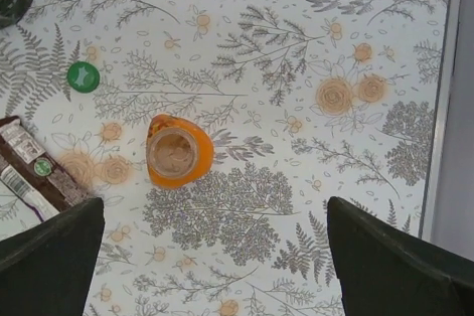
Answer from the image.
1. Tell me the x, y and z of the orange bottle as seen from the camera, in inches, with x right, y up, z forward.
(-1.2, 0.3, 11.9)
